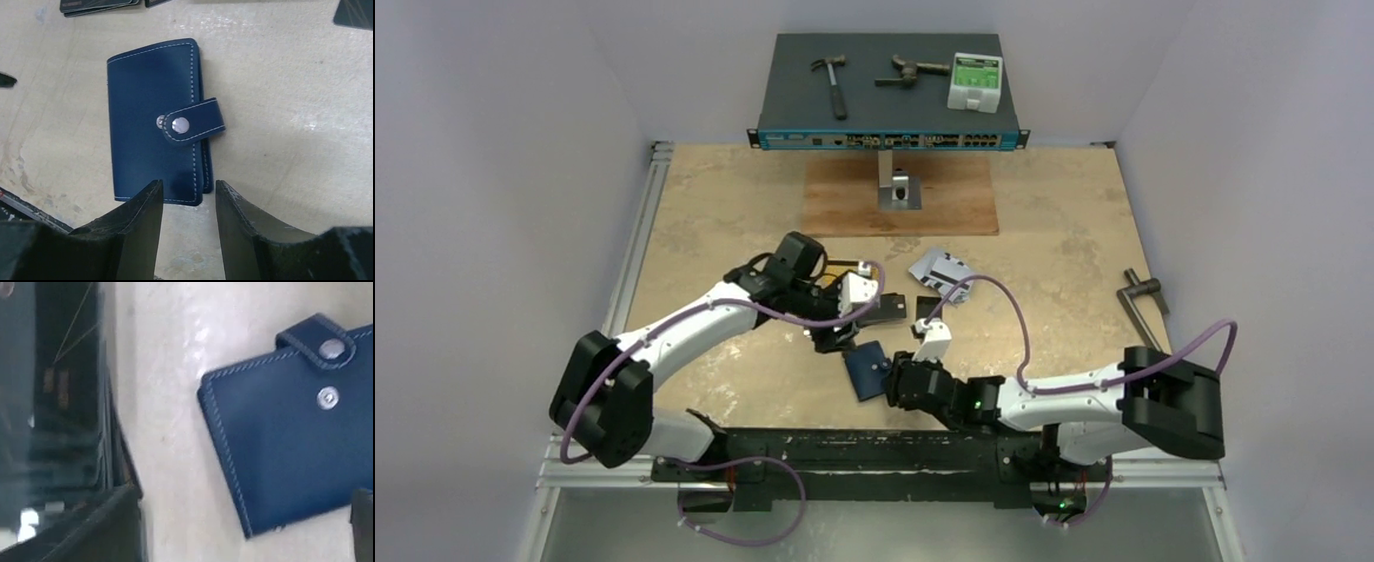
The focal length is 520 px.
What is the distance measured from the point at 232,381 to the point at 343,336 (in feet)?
0.167

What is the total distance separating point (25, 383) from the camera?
226mm

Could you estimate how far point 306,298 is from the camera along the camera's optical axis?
0.239 metres

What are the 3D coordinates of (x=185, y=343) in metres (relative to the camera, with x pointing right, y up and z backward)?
(0.001, 0.037, -0.244)

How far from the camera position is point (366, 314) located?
0.236 metres

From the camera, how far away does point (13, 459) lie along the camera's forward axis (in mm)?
230

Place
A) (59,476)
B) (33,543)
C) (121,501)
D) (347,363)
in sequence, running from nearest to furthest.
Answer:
(33,543), (121,501), (347,363), (59,476)

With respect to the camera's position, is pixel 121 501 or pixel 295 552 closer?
pixel 121 501

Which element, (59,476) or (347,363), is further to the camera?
(59,476)

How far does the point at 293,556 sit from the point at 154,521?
2.64 inches

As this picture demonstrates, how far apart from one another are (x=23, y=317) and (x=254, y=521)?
0.425ft

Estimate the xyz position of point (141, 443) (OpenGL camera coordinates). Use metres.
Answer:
(-0.020, -0.010, -0.246)

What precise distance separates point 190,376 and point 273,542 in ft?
0.287

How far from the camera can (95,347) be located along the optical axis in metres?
0.224

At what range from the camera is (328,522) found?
0.237m

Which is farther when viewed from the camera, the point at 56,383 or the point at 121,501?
the point at 56,383

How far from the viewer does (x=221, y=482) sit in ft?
0.795

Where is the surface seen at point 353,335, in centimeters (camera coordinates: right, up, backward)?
(7.3, 3.8, -21.5)

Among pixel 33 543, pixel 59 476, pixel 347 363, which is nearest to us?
pixel 33 543

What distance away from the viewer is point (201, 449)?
0.798 ft

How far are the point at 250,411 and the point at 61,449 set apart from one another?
8.1cm

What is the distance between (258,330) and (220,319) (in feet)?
0.061

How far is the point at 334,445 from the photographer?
21.7 cm
